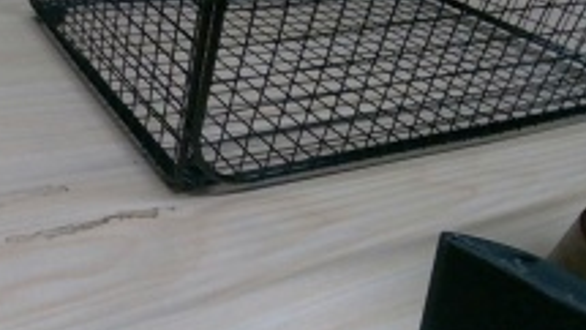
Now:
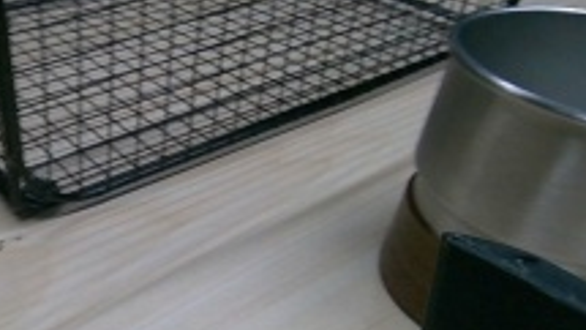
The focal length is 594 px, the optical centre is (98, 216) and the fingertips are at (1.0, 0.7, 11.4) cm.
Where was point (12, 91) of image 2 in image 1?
[208, 68]
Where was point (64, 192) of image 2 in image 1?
[222, 172]
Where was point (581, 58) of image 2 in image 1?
out of view
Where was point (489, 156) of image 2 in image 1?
out of view
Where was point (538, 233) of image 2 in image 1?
out of view
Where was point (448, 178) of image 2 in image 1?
out of view
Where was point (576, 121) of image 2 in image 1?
out of view
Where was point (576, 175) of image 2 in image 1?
out of view
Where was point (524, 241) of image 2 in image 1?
out of view
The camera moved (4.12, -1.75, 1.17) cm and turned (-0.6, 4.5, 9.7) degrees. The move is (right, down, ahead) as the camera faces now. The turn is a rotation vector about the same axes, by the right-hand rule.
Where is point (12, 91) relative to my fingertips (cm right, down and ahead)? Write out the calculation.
Match in image 1: (208, 68)
Lens distortion: small
Corrected for the turn = (208, 68) rotated by (0.6, -4.5, -9.7) degrees = (134, 50)
Disparity in x = 134 − 12 = 122 px
Pixels from centre = 134 − 98 = 36 px
Depth = (focal length × move right − pixels from centre × move ahead) / disparity = (594 × 4.12 − 36 × 1.17) / 122 = (2447.28 − 42.12) / 122 = 2405.16 / 122 = 19.7 cm
Right of the camera = (x − centre x) × depth / focal length = (12 − 98) × 19.7 / 594 = -2.9 cm
Down from the camera = (y − centre y) × depth / focal length = (91 − 216) × 19.7 / 594 = -4.1 cm
From the fingertips = (right, down, depth) − fingertips = (-2.9, -4.1, 19.7) − (1.0, 0.7, 11.4) = (-3.9, -4.8, 8.3) cm
If I closed now, would that point be between the fingertips? no
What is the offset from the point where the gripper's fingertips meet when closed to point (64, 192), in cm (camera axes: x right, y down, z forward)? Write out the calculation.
Match in image 1: (222, 172)
Lens distortion: small
Corrected for the turn = (222, 172) rotated by (0.6, -4.5, -9.7) degrees = (165, 150)
Disparity in x = 165 − 64 = 101 px
Pixels from centre = 165 − 98 = 67 px
Depth = (focal length × move right − pixels from centre × move ahead) / disparity = (594 × 4.12 − 67 × 1.17) / 101 = (2447.28 − 78.39) / 101 = 2368.89 / 101 = 23.5 cm
Right of the camera = (x − centre x) × depth / focal length = (64 − 98) × 23.5 / 594 = -1.3 cm
Down from the camera = (y − centre y) × depth / focal length = (192 − 216) × 23.5 / 594 = -0.9 cm
From the fingertips = (right, down, depth) − fingertips = (-1.3, -0.9, 23.5) − (1.0, 0.7, 11.4) = (-2.3, -1.6, 12.1) cm
If I closed now, would that point be between the fingertips? no
